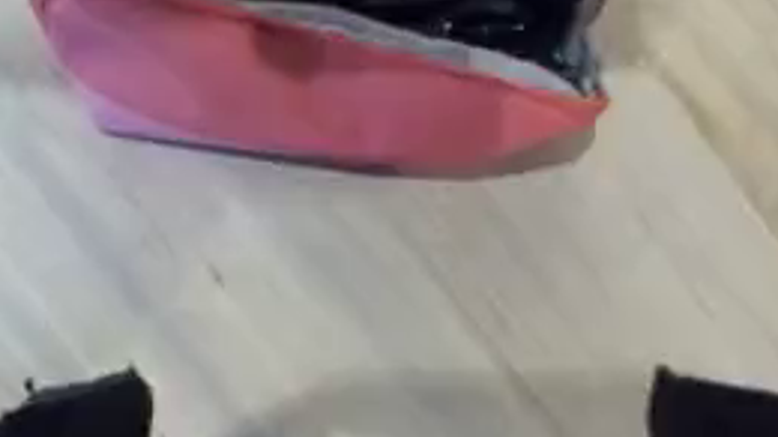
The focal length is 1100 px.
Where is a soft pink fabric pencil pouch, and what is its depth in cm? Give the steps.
Pixel: (384, 55)
Edge pixels: (42, 26), (583, 38)
Size in pixels = √((583 - 42)² + (38 - 26)²) = 541 px
Actual size ≈ 21.7 cm
Depth = focal length × actual size / size in pixels = 1100 × 21.7 / 541 = 44.1 cm
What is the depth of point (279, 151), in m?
0.453
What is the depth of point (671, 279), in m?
0.492
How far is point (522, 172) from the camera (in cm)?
48.8
